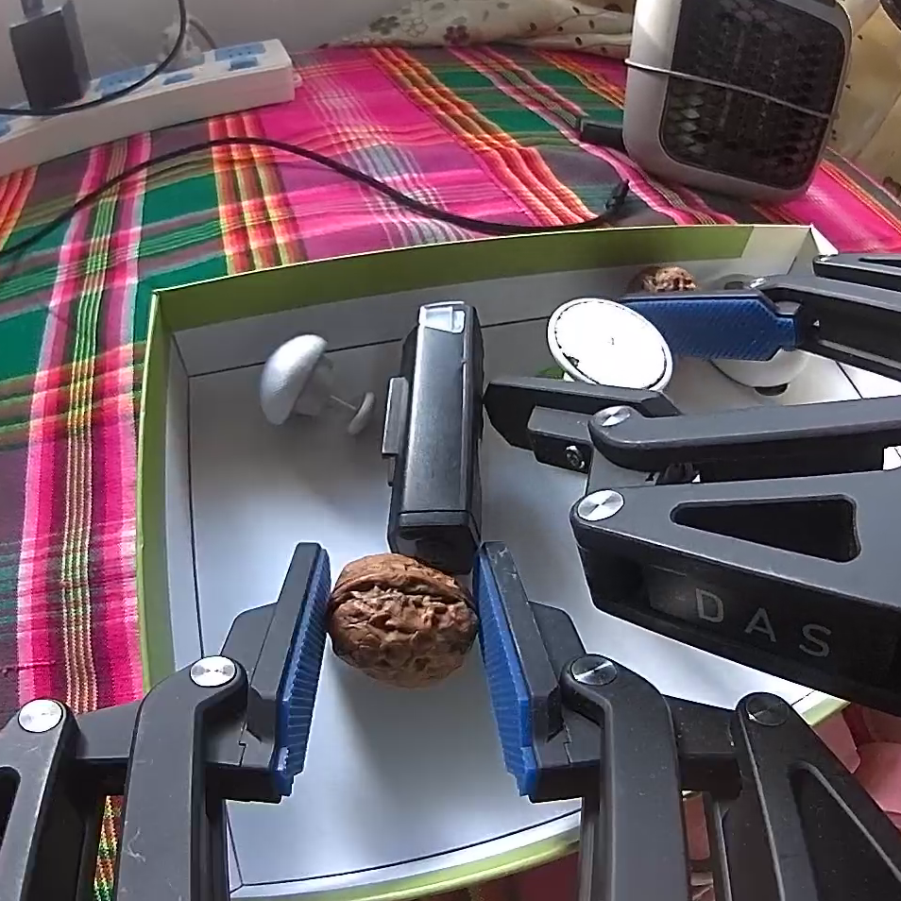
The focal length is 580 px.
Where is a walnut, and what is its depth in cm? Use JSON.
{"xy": [401, 620], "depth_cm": 10.2}
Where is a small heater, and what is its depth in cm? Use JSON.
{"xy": [738, 44], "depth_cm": 19.6}
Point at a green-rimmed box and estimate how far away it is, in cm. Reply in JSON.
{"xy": [401, 803], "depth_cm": 10.0}
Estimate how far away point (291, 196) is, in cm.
24.0
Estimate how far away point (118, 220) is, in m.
0.233
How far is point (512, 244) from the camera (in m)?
0.162
